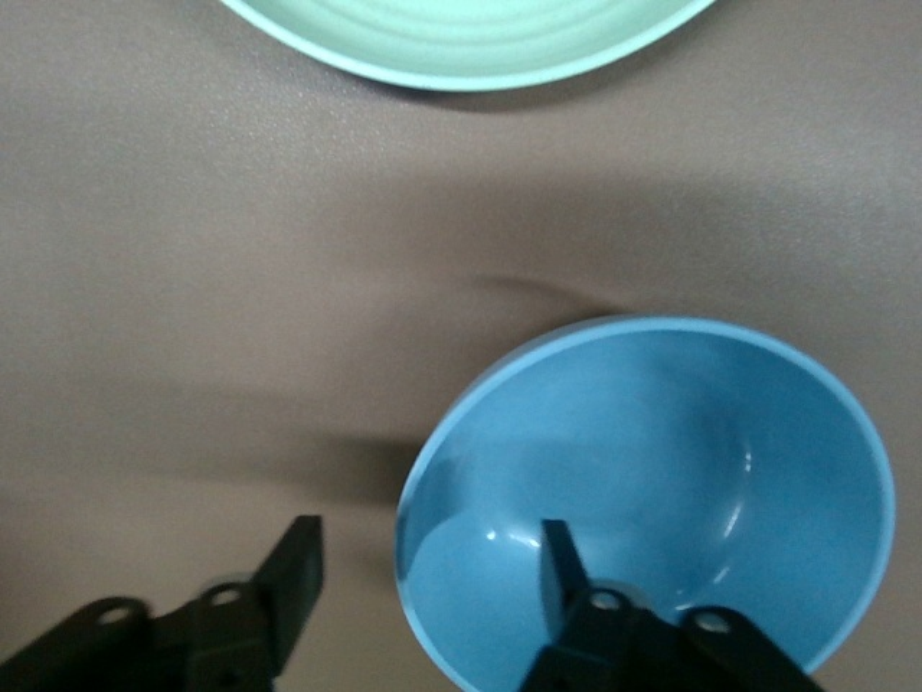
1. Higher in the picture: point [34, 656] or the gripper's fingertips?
the gripper's fingertips
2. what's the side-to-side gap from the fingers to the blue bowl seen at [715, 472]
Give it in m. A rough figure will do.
0.10 m to the right
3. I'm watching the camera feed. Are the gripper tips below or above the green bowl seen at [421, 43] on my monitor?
below
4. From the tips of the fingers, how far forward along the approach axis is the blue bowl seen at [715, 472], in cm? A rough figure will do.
3 cm
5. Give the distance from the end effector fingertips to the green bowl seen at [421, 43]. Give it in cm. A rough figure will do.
15 cm
